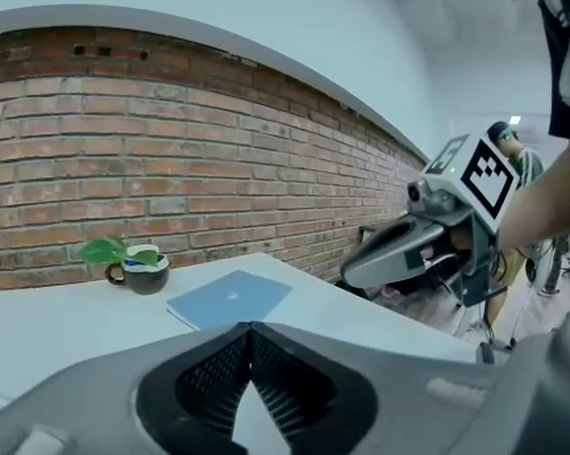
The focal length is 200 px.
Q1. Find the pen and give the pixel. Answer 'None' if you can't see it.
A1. None

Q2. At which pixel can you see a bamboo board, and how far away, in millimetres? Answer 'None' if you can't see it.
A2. None

